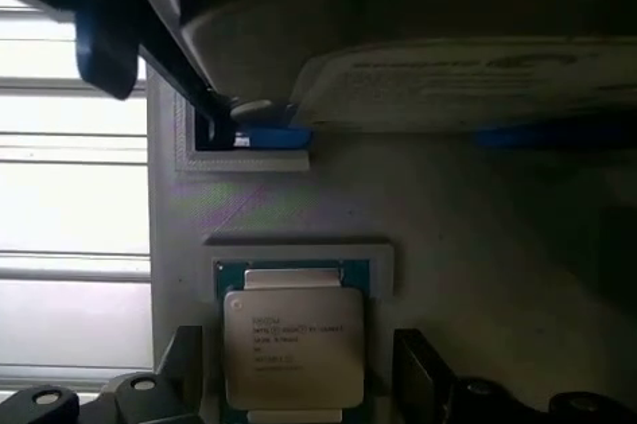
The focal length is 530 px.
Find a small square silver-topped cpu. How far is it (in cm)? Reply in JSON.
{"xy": [295, 341], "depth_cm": 15.8}
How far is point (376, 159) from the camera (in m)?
0.17
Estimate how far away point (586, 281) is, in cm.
16.8
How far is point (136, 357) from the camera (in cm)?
17.9
